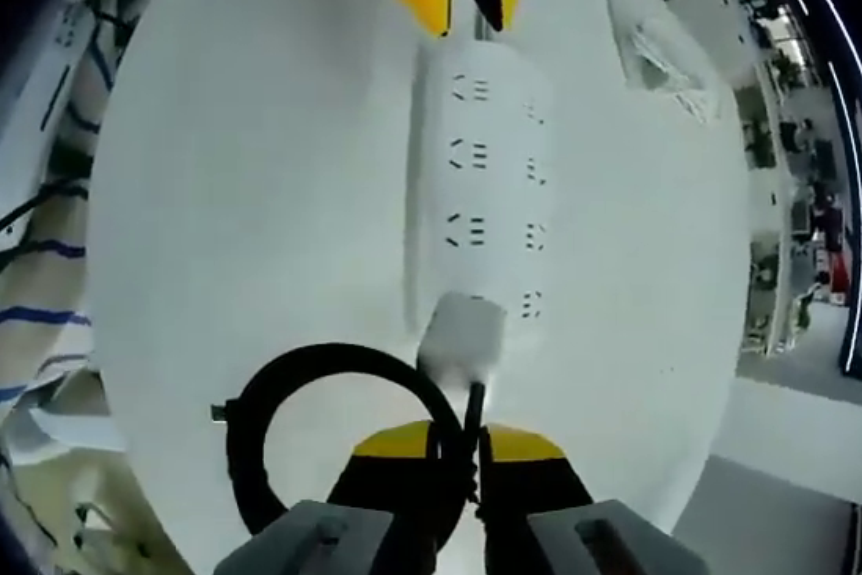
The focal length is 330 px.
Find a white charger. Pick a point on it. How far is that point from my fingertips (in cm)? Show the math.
Where the fingertips would meet: at (488, 420), depth ≈ 12.8 cm
White charger: at (465, 333), depth ≈ 15.1 cm
Forward = object depth - fingertip depth = 15.1 - 12.8 = 2.3 cm
Right of the fingertips ≈ -0.9 cm
Down from the fingertips ≈ -3.3 cm
Straight-line distance = √(forward² + right² + down²) = √(2.3² + (-0.9)² + (-3.3)²) = 4.1 cm
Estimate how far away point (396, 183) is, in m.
0.197
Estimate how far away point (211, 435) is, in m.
0.148
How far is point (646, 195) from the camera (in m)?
0.345
